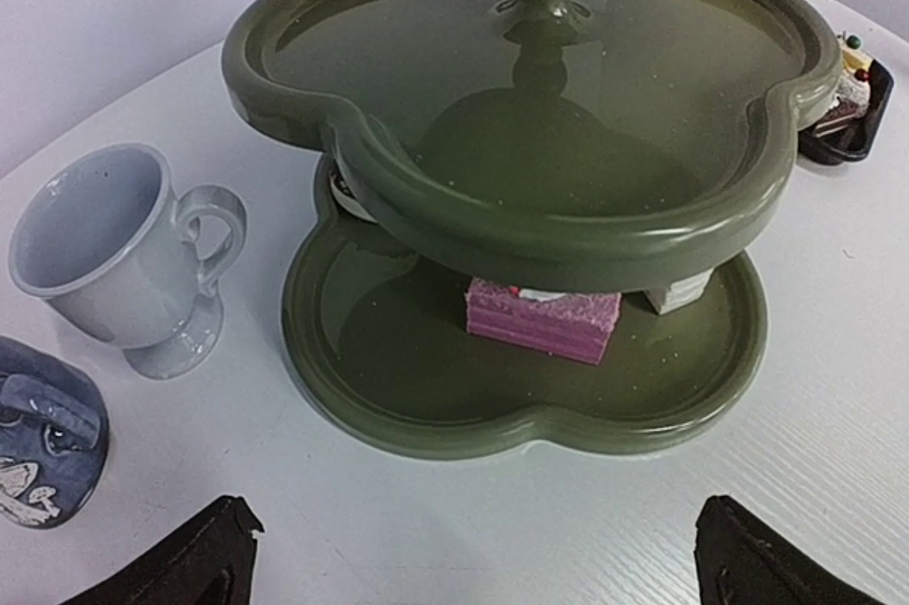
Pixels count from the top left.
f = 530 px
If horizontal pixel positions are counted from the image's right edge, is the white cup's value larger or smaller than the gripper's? larger
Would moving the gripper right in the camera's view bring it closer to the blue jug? no
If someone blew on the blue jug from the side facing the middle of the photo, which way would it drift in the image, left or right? left
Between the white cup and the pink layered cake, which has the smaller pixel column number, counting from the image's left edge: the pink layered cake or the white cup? the white cup
